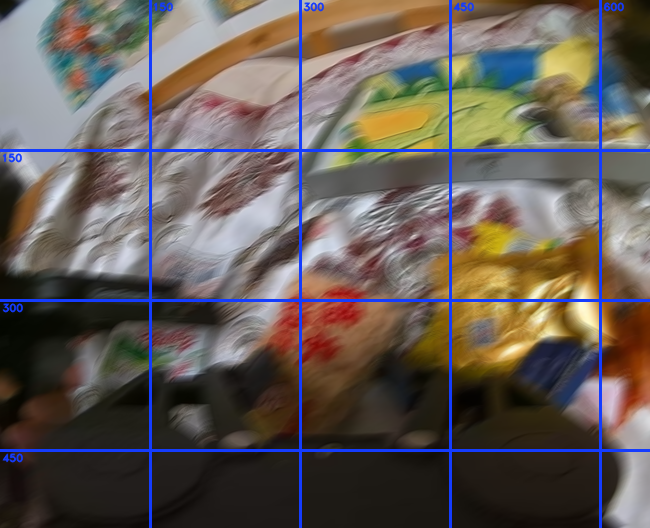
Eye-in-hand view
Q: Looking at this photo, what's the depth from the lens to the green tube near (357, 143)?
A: About 30.9 cm.
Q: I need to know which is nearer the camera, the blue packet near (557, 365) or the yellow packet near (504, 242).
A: The blue packet.
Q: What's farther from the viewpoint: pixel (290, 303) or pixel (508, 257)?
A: Pixel (290, 303).
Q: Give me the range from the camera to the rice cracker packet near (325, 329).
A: About 16.0 cm.
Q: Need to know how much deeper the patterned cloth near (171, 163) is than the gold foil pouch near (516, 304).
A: About 29.1 cm.
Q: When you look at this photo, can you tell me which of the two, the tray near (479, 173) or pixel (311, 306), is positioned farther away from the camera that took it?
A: The tray near (479, 173).
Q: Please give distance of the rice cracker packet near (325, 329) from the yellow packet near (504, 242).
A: About 11.8 cm.
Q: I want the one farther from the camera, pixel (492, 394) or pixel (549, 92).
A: Pixel (549, 92).
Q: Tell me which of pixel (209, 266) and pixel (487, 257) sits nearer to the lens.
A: Pixel (487, 257).
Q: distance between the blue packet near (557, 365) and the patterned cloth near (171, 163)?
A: About 52.4 cm.
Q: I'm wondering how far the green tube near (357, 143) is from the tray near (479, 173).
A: About 15.4 cm.
